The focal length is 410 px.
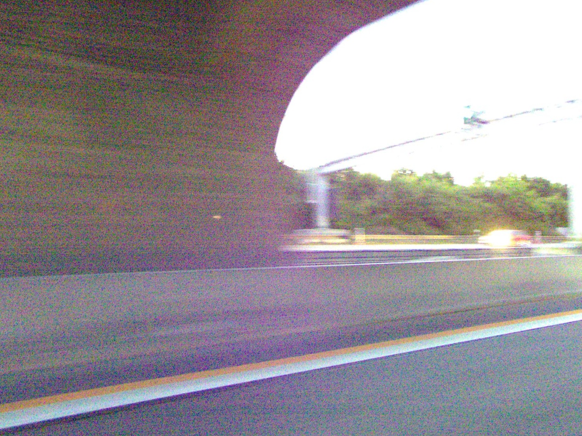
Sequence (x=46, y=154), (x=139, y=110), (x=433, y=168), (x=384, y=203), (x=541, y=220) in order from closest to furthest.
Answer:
(x=46, y=154) < (x=139, y=110) < (x=384, y=203) < (x=541, y=220) < (x=433, y=168)

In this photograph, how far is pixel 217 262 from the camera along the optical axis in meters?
7.70

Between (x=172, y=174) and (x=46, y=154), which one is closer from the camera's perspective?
(x=46, y=154)

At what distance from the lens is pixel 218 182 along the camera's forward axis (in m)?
7.89

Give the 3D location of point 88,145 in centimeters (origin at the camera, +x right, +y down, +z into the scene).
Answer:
(-333, -114, 696)

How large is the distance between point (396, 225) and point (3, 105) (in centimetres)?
3787

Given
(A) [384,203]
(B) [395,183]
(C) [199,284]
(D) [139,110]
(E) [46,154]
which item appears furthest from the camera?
(B) [395,183]

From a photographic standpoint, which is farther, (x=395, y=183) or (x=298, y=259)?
(x=395, y=183)

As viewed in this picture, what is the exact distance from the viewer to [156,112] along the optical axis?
7.35 meters

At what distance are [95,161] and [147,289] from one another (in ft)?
10.9

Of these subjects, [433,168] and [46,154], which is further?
[433,168]

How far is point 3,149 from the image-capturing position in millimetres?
6454

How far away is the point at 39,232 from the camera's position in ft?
21.5

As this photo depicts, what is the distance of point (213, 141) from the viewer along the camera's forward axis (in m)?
7.80

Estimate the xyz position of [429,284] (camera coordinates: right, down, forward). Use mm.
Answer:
(2294, 1056, 6606)

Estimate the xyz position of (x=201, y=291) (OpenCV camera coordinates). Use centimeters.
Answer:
(-105, 84, 490)

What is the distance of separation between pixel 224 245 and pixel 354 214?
32947mm

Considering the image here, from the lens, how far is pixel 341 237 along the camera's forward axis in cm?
3295

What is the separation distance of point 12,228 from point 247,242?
12.2 ft

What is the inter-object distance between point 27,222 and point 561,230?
6139cm

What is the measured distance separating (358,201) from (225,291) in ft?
126

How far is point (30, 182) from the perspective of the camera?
21.6 feet

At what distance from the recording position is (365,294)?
5985mm
